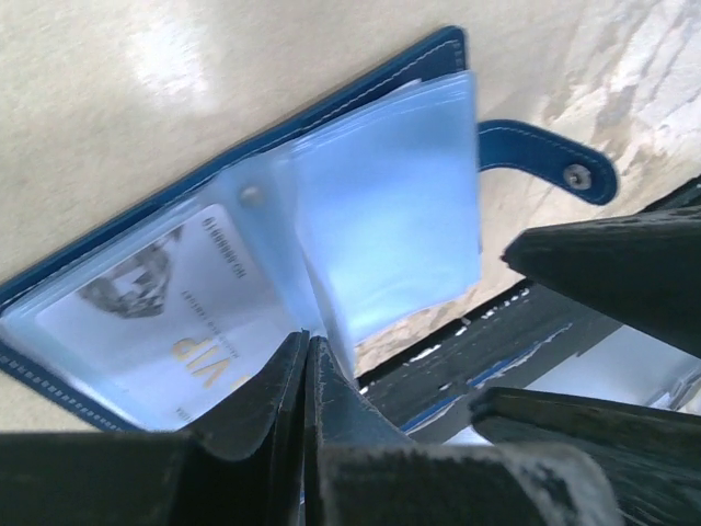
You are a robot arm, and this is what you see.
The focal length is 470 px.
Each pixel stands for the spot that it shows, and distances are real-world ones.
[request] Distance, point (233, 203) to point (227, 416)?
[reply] 0.067 meters
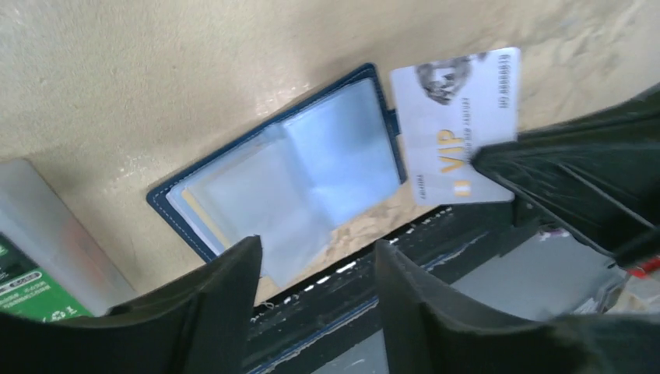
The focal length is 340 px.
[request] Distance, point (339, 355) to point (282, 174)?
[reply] 0.226 meters
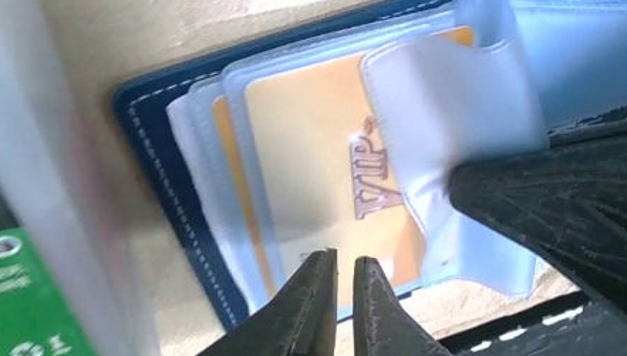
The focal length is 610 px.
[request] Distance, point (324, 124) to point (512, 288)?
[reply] 0.089 meters
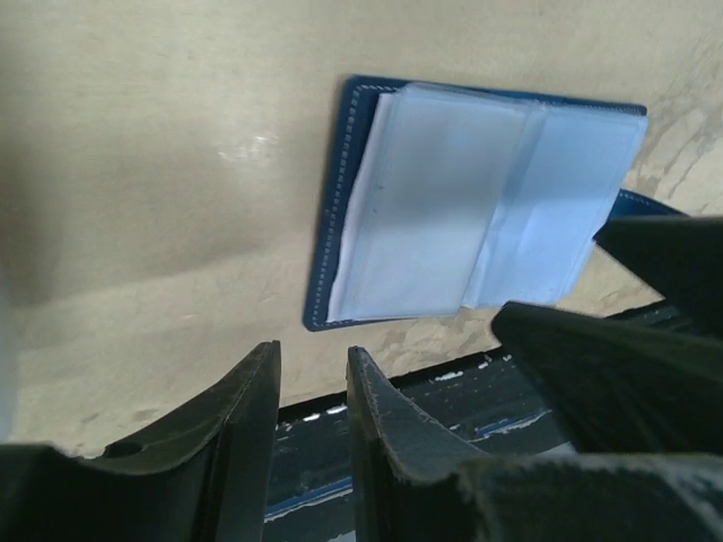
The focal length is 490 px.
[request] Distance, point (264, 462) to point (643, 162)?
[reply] 0.242 meters
